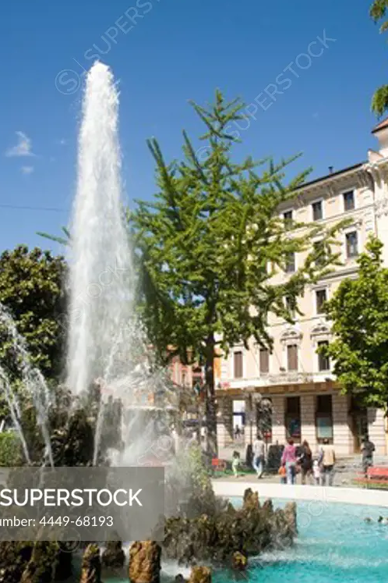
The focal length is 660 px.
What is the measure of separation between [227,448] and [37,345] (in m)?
22.3

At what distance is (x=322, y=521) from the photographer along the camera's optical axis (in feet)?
45.9

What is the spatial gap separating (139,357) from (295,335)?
17657 mm

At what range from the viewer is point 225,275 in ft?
79.9

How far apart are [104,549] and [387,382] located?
1384 centimetres

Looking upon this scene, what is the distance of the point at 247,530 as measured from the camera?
1071 cm

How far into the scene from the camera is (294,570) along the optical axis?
9.73 meters

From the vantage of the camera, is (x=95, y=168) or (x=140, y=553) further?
(x=95, y=168)

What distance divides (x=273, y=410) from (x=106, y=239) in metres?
25.7

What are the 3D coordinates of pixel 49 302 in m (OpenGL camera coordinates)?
(-6.48, -0.48, -29.60)

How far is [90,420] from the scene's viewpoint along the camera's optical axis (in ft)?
36.9

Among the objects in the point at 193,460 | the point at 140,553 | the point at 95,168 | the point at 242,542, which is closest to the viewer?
the point at 140,553

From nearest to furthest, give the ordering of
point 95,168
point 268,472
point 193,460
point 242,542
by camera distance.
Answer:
point 242,542
point 193,460
point 95,168
point 268,472

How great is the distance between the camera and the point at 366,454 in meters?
22.3

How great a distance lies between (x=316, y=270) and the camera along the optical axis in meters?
25.4

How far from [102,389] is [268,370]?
2943cm

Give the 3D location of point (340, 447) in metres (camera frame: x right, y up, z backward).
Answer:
(8.37, -8.85, -37.86)

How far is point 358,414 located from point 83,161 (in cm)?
2406

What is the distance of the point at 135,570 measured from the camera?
8464 millimetres

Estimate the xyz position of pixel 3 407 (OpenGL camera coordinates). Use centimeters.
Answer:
(-802, -487, -2808)

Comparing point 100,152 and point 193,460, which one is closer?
point 193,460

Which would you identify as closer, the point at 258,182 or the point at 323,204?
the point at 258,182

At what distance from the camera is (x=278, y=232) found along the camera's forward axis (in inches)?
1003
